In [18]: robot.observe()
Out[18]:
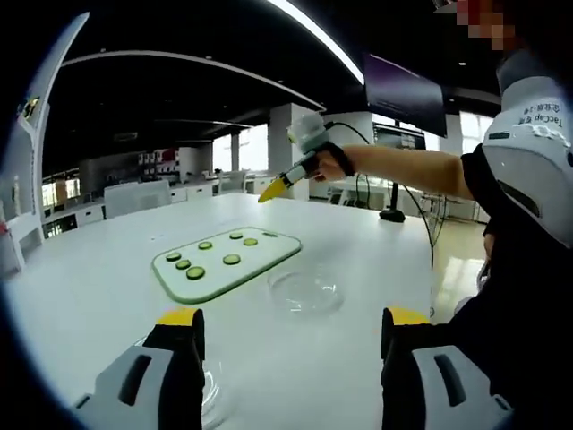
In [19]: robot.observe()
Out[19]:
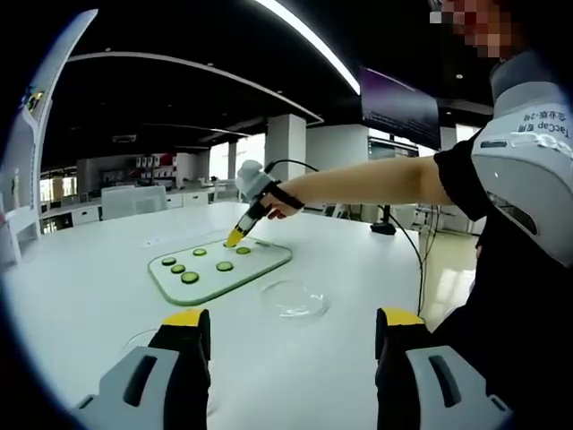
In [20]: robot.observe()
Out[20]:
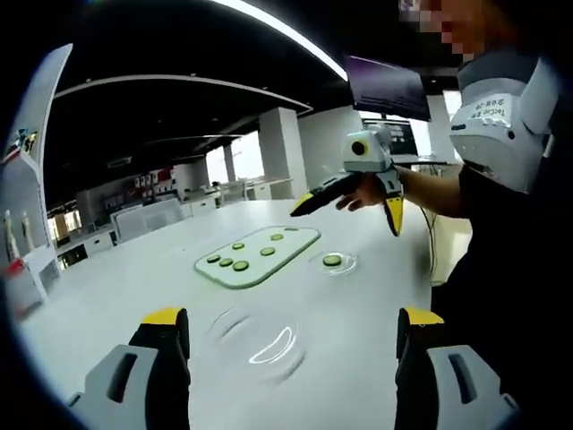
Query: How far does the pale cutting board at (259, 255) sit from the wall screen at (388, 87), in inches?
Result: Somewhere around 41.6 inches.
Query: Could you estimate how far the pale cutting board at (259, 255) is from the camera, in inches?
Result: Maybe 15.5 inches.
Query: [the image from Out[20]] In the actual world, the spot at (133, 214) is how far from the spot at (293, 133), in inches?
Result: It comes to 174.4 inches.
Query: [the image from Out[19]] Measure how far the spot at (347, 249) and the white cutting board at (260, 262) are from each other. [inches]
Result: ~9.1 inches
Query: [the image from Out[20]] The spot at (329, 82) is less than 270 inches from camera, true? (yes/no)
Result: Yes.
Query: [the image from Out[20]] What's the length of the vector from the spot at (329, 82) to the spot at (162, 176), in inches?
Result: Roughly 214.4 inches.
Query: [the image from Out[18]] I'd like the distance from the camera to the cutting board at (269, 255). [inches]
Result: The depth is 13.9 inches.
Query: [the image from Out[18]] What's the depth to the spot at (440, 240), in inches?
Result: That's 95.3 inches.
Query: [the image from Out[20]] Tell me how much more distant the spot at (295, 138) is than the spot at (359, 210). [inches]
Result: The spot at (295, 138) is farther by 158.1 inches.
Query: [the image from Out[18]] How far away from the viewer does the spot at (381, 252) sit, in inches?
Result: 14.5 inches, roughly.
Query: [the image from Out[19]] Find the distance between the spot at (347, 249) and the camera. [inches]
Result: 18.6 inches.
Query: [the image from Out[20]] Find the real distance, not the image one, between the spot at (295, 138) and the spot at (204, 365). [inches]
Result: roughly 199.2 inches
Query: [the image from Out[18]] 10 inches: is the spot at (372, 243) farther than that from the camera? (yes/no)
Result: Yes.
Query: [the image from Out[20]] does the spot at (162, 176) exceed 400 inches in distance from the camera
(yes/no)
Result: No.
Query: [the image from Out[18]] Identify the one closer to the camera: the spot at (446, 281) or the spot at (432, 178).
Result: The spot at (432, 178) is closer.
